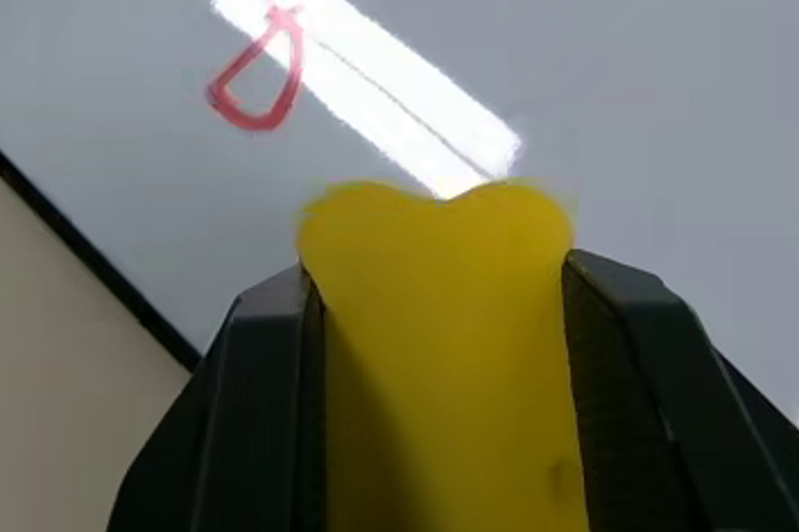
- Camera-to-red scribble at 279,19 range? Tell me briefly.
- The depth is 16.4 centimetres.
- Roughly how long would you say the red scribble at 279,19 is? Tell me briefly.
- Probably 2.1 centimetres.
